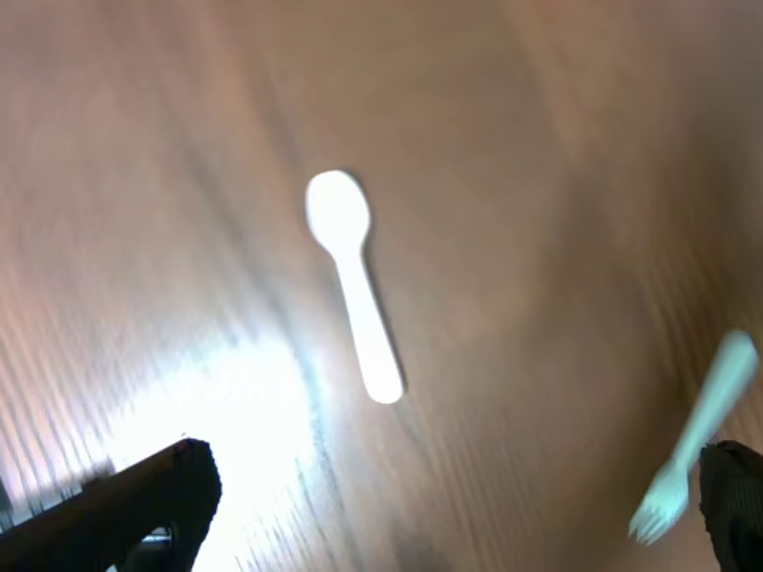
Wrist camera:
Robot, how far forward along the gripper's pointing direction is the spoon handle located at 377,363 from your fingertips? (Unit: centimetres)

About 22.5 cm.

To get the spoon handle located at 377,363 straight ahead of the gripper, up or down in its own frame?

Down.

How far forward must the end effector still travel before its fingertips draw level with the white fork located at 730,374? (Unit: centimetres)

About 23.7 cm.

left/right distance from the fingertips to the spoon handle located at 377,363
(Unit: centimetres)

5.0 cm left.

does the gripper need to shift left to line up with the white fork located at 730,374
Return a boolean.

False

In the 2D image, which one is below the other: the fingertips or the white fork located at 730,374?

The fingertips.

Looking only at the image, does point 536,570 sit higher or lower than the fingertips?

Lower.

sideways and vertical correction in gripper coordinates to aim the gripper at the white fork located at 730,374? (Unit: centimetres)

20.4 cm right and 14.9 cm down.

